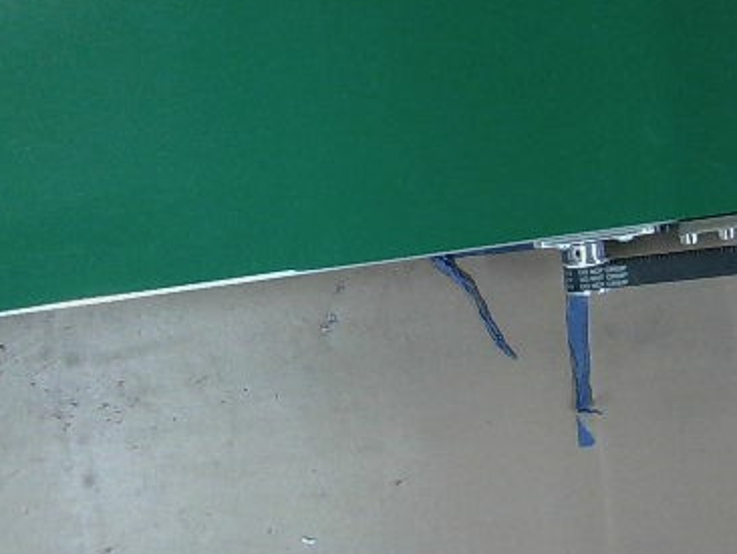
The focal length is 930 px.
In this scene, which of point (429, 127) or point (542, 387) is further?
point (542, 387)

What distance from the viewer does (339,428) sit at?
1.480 ft

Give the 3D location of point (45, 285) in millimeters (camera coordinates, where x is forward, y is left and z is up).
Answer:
(382, 129, -3)

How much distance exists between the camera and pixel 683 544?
43.8 cm

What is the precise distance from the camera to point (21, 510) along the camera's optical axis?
1.544ft

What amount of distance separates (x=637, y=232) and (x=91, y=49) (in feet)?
0.742

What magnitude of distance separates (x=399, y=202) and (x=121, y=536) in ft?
0.754

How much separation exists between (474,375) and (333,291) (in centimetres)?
7.8

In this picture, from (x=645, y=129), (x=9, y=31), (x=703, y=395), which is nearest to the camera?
(x=645, y=129)

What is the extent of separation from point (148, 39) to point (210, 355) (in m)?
0.155

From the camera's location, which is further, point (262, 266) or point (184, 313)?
point (184, 313)

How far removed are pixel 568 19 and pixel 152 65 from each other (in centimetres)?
16.4

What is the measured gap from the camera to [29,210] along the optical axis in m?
0.382

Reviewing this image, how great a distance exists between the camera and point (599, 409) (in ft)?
1.434

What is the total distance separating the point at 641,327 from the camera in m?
0.432

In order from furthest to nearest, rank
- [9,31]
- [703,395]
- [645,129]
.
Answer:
[703,395]
[9,31]
[645,129]

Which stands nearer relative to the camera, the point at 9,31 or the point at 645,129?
the point at 645,129

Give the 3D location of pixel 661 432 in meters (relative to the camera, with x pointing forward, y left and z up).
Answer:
(0.435, -0.139, -0.074)

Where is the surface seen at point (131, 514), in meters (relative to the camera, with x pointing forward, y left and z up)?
(0.465, 0.116, -0.117)

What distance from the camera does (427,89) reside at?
363mm

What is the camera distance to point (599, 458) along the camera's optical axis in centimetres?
43.9

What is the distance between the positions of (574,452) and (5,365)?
0.279 metres

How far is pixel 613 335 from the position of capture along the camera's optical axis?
17.06 inches
